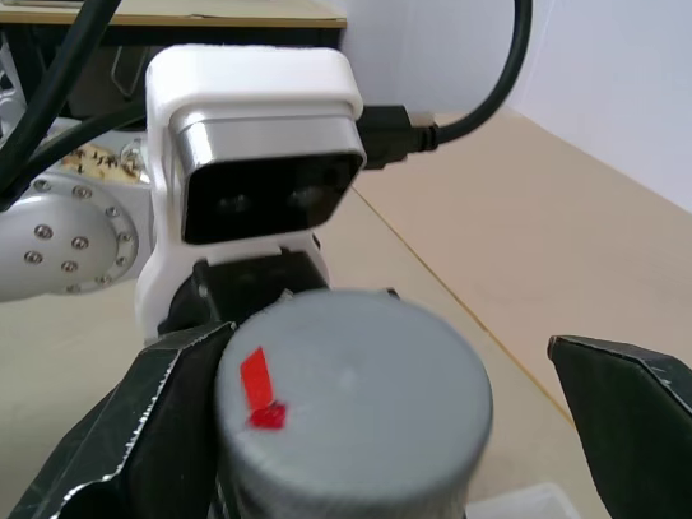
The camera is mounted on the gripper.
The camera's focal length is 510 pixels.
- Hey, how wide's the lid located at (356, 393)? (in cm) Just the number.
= 4.5
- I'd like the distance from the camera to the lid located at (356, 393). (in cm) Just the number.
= 8.0
